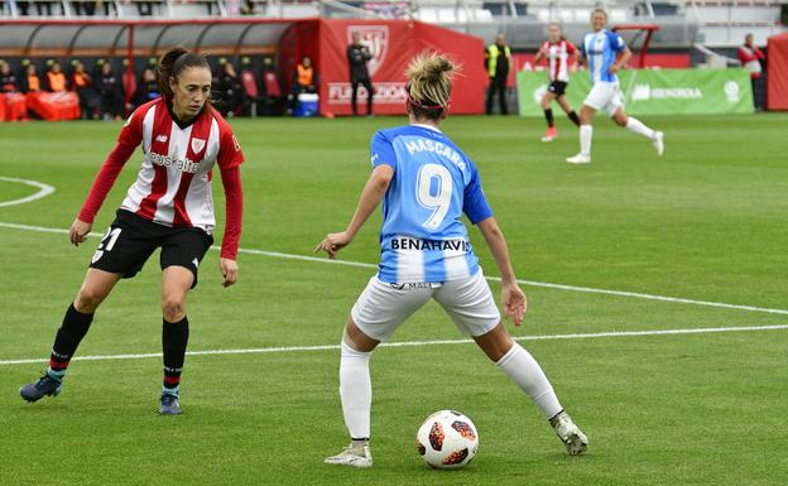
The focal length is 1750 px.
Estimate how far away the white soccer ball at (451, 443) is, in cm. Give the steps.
Endpoints: (415, 439), (479, 439)
Physical span ≈ 27.9 cm
Span in pixels = 479 - 415 = 64 px
Depth = focal length · physical span / span in pixels = 1750 · 27.9 / 64 = 762.9 cm
